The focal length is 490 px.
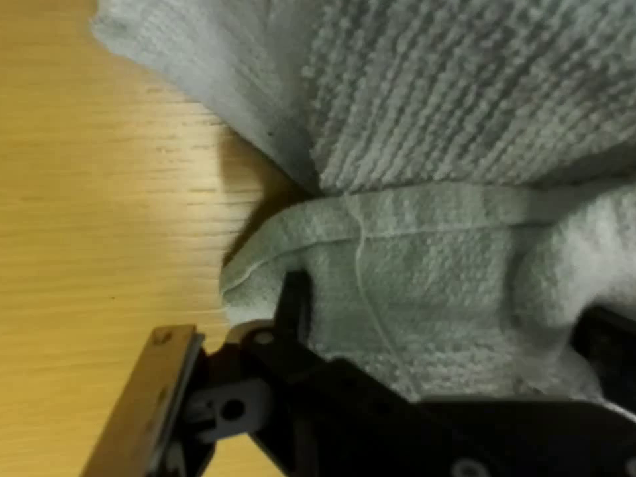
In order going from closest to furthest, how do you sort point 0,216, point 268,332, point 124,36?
point 268,332 < point 124,36 < point 0,216

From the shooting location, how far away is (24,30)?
142mm

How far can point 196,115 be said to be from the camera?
6.13 inches

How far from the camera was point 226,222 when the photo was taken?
0.175 meters

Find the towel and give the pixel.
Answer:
[456,99]

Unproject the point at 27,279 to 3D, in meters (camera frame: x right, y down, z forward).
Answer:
(-0.103, 0.015, 0.183)

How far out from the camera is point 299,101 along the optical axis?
14.6 cm

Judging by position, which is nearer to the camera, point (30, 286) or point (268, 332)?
point (268, 332)

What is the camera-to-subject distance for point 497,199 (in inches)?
5.35

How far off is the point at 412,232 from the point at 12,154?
0.413ft

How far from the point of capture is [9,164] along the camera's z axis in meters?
0.161

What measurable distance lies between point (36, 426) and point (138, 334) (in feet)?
0.233

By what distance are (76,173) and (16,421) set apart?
0.124 m

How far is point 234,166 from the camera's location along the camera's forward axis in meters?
0.165

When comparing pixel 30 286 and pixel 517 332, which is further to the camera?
pixel 30 286

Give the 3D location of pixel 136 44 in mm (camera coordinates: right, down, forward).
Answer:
(-50, -54, 139)

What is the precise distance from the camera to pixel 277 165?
0.166m
